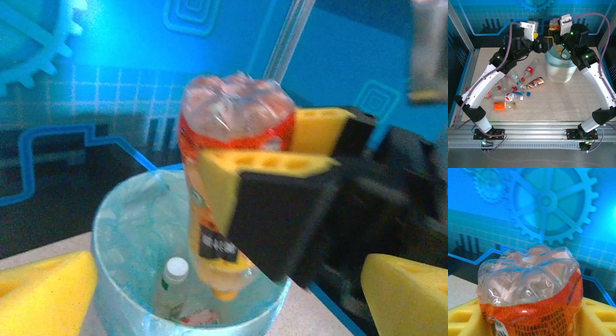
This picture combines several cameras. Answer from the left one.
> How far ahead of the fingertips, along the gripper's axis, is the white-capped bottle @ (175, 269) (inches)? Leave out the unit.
10.3
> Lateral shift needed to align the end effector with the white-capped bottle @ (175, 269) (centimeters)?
left: 8.8
